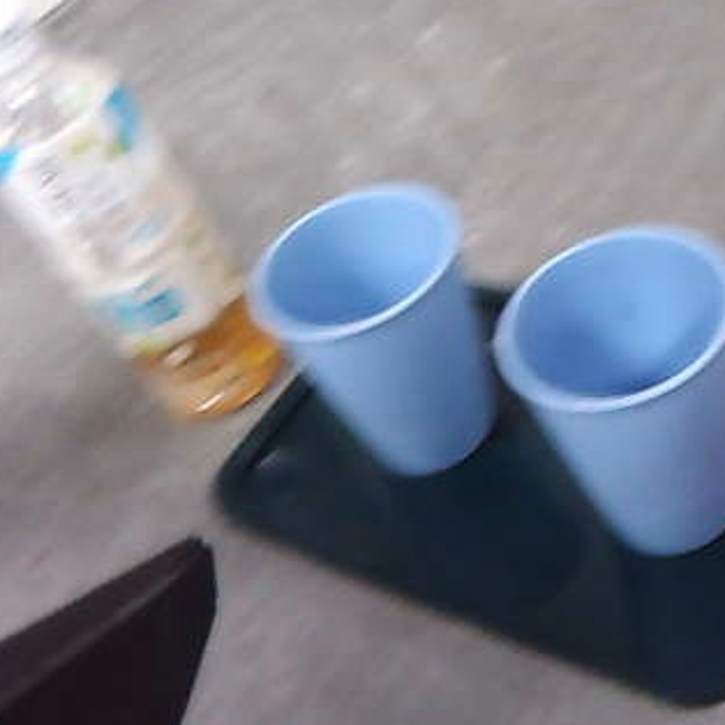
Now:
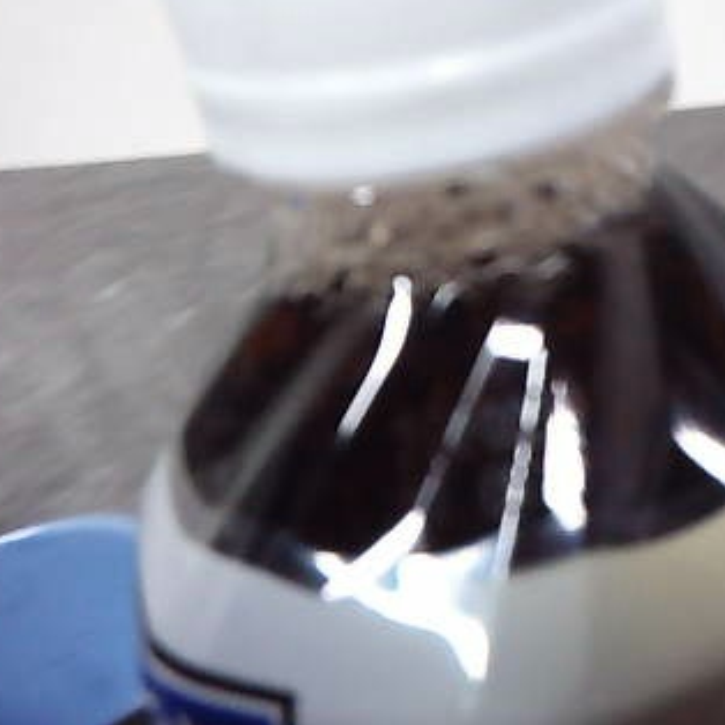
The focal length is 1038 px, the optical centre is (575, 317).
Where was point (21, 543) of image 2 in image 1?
[611, 247]
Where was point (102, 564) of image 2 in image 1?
[651, 260]
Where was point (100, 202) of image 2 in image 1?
out of view
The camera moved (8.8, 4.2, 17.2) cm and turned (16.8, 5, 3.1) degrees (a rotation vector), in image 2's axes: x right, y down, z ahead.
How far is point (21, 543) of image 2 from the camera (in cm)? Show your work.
Match in image 1: (611, 247)
Lens distortion: small
Without the rotation = (611, 247) rotated by (-16.8, -5, -3.1) degrees = (524, 556)
Parallax in x = 524 - 21 = 503 px
Pixels from centre = 524 - 575 = -51 px
Depth = (focal length * move right - pixels from centre * move ahead) / parallax = (1038 * 8.8 - (-51) * 17.2) / 503 = (9134.4 - (-877.2)) / 503 = 10011.6 / 503 = 19.9 cm
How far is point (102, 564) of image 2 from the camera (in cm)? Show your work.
Match in image 1: (651, 260)
Lens distortion: small
Without the rotation = (651, 260) rotated by (-16.8, -5, -3.1) degrees = (566, 567)
Parallax in x = 566 - 102 = 464 px
Pixels from centre = 566 - 575 = -9 px
Depth = (focal length * move right - pixels from centre * move ahead) / parallax = (1038 * 8.8 - (-9) * 17.2) / 464 = (9134.4 - (-154.8)) / 464 = 9289.2 / 464 = 20.0 cm
